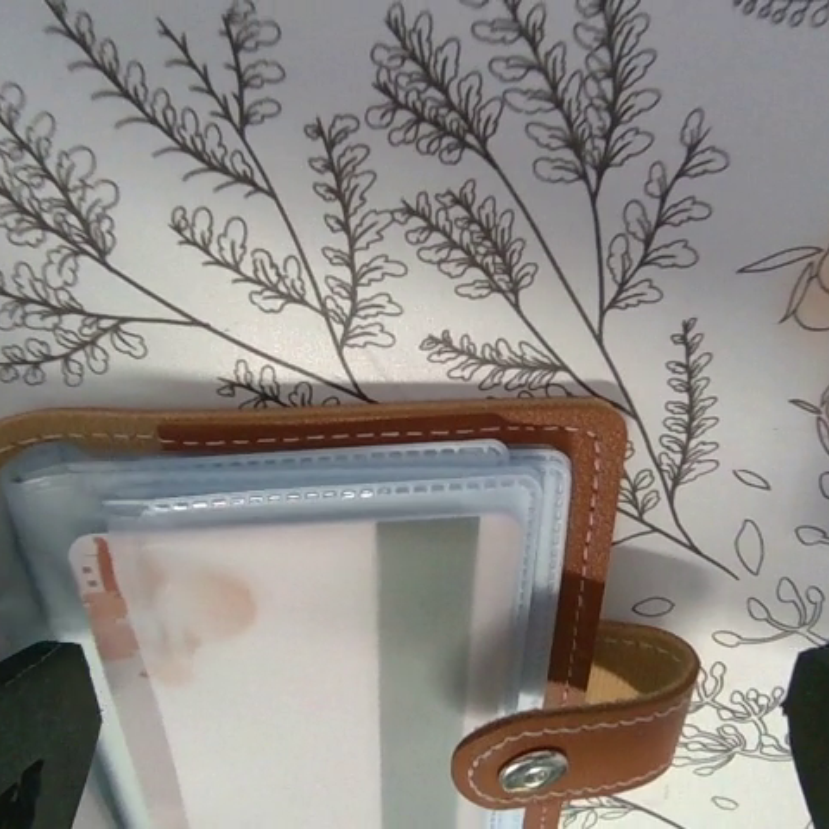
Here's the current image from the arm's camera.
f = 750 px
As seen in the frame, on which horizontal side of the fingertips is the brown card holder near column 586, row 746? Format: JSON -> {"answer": "right"}
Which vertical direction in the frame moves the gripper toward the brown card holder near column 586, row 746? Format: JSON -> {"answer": "down"}
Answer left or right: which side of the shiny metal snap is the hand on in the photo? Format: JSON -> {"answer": "left"}
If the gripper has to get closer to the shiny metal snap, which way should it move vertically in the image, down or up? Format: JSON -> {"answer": "down"}
